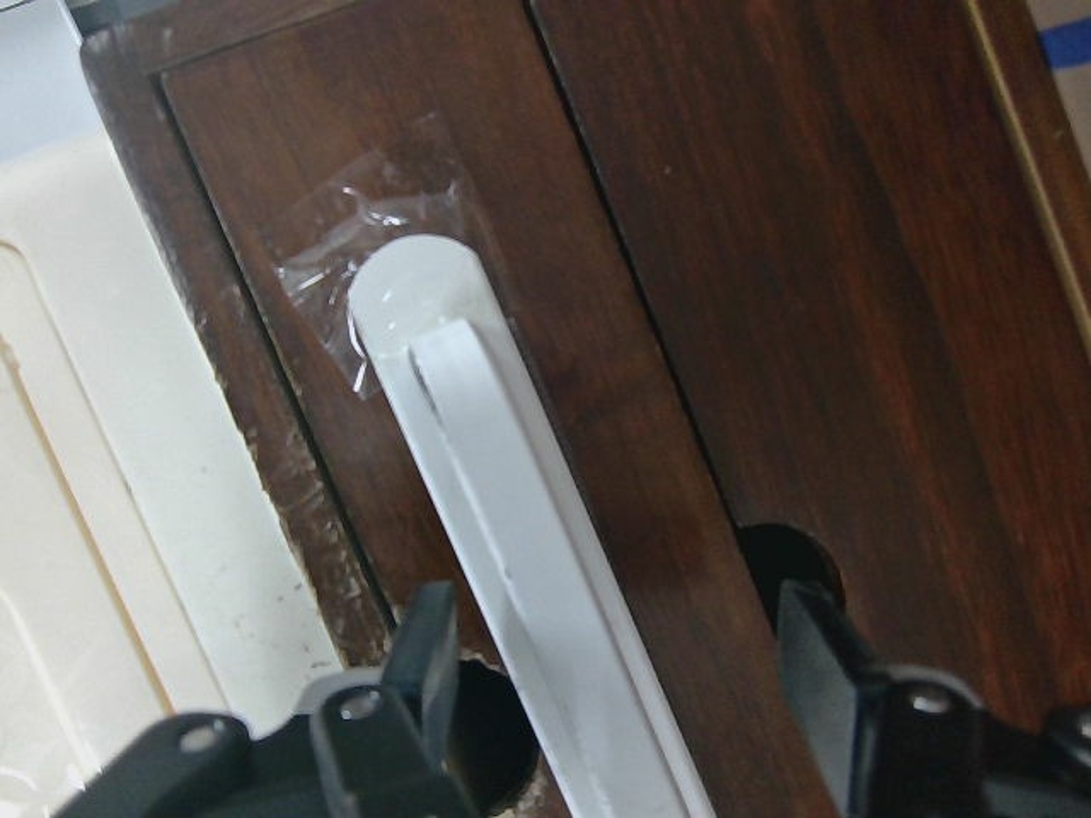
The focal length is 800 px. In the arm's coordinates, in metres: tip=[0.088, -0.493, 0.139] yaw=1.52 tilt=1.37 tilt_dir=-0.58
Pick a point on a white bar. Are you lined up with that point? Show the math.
White bar: at (421, 302)
Going straight down, the gripper lands at: (616, 599)
Offset right in the image ≈ -0.069 m
Offset up in the image ≈ 0.017 m
Image right, in the arm's axes = (cos(yaw), sin(yaw)) = (cos(1.52), sin(1.52)) = (0.051, 0.999)
Image up, in the arm's axes = (-sin(yaw), cos(yaw)) = (-0.999, 0.051)
Move = offset right × image right + offset up × image up = -0.069 × (0.051, 0.999) + 0.017 × (-0.999, 0.051) = (-0.021, -0.068) m
Target = tip + move = (0.088, -0.493) + (-0.021, -0.068) = (0.067, -0.561) m
Length of the move = √((-0.021)² + (-0.068)²) = 0.071 m
Lined up (within 0.02 m)? 0.071 ≥ 0.02, so no
